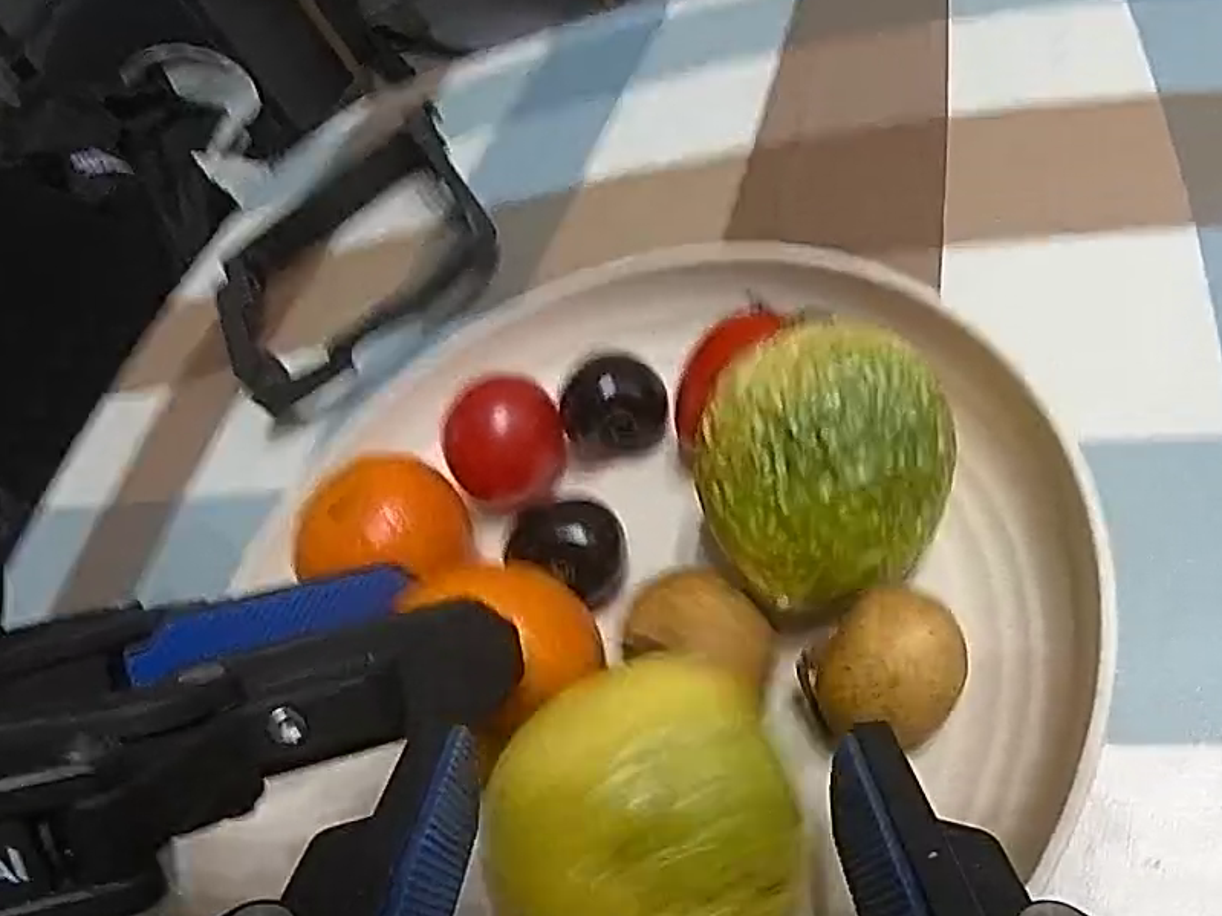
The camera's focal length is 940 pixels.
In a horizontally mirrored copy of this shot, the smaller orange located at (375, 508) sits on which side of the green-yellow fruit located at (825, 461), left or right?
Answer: right
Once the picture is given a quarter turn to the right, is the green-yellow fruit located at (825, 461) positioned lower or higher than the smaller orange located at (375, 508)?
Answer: lower
